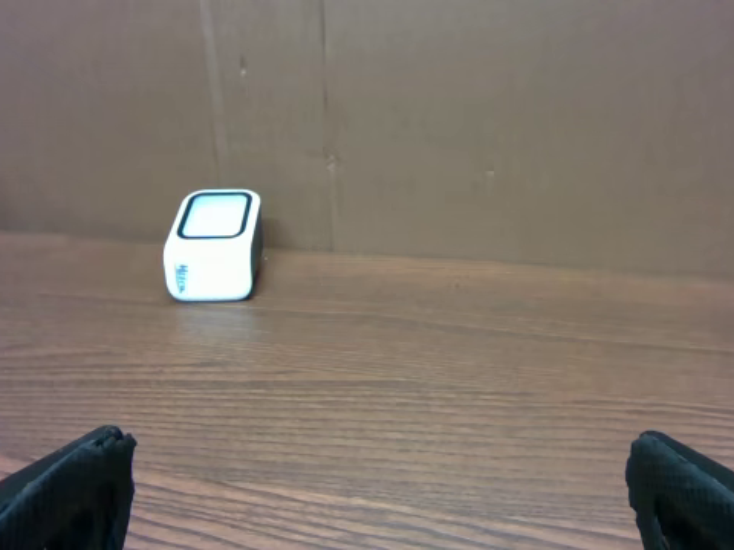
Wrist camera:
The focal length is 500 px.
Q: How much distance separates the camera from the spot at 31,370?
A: 43.3 cm
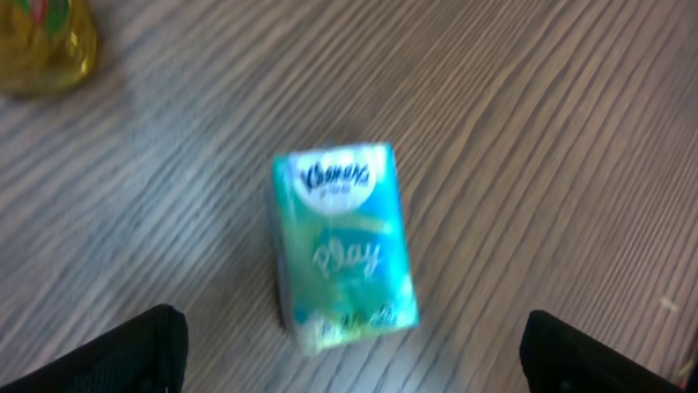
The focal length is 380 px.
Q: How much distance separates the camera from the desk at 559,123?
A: 20.6 cm
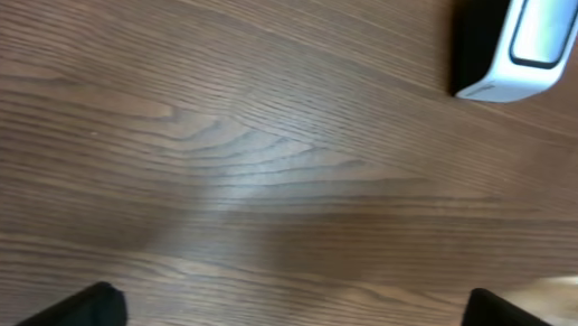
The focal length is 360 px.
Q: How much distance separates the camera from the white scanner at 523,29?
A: 33.3 cm
